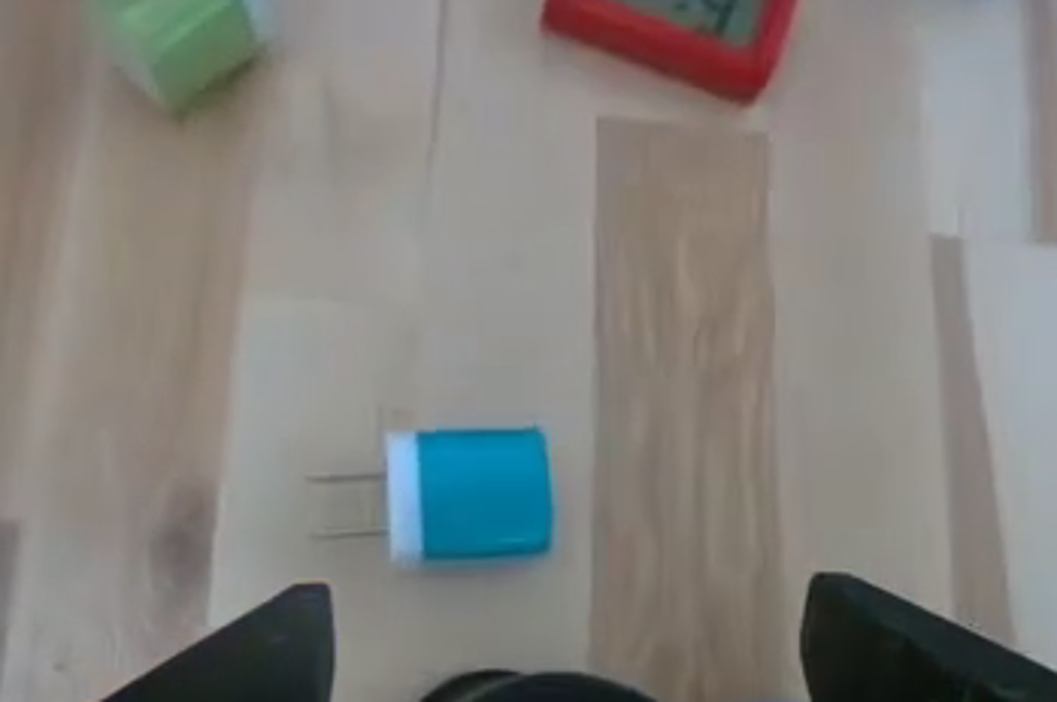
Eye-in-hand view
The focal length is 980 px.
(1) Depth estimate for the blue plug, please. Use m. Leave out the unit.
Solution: 0.204
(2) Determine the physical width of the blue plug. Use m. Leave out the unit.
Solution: 0.035
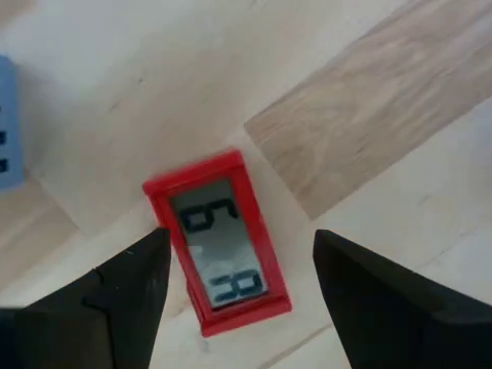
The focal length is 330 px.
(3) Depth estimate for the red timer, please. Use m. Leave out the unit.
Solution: 0.118
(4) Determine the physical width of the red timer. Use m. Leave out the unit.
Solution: 0.033
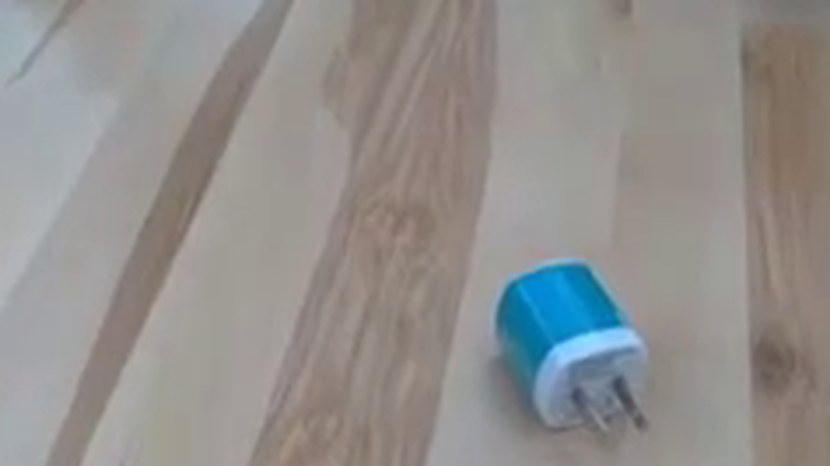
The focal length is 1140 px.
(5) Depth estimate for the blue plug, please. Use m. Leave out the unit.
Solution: 0.298
